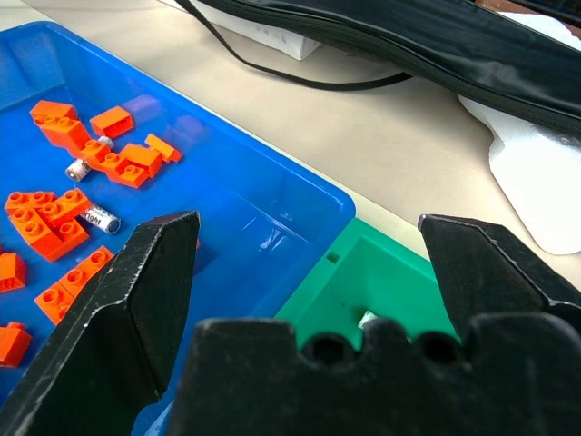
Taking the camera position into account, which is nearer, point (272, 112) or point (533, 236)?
point (533, 236)

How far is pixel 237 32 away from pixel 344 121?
181mm

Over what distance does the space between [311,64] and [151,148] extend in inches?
8.77

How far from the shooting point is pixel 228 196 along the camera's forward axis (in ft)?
0.888

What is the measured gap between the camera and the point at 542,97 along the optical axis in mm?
247

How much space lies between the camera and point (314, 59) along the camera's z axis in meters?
0.416

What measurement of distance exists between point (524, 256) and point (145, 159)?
25.8 cm

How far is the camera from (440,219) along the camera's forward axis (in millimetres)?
91

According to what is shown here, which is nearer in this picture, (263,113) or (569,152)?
(569,152)

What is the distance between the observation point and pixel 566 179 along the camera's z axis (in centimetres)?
26.9

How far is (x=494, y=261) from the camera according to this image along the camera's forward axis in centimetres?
6.9

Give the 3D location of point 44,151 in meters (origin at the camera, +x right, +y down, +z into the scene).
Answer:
(-0.190, -0.052, 0.280)

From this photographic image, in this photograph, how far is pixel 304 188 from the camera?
21.9 cm

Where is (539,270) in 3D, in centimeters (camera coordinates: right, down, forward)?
(4.6, 1.0, 6.4)

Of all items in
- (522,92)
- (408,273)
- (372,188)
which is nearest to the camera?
(408,273)

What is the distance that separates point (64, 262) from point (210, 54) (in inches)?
11.29

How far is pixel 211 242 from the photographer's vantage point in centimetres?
24.7

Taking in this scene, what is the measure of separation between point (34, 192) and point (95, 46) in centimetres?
12.0

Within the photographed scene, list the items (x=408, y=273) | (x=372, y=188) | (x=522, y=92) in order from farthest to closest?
(x=372, y=188) → (x=522, y=92) → (x=408, y=273)

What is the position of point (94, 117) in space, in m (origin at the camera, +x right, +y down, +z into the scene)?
(-0.156, -0.082, 0.291)

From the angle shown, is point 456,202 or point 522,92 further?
point 456,202

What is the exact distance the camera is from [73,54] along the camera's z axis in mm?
286

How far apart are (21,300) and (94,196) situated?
8.4 cm
